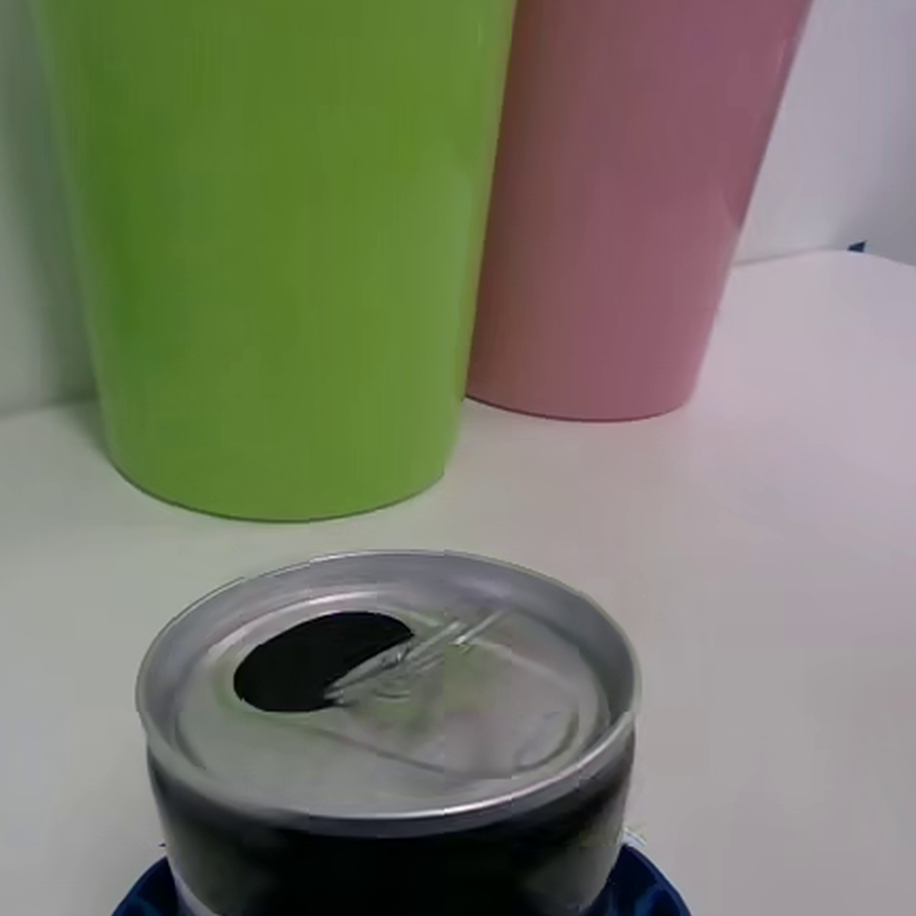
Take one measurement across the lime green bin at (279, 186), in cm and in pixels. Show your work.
Physical span ≈ 13.8 cm
Edges: (72, 211), (485, 211)
Span in the image = 485 − 72 = 413 px
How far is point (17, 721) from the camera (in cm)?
22.0
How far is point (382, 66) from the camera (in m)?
0.227
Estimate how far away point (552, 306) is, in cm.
36.3
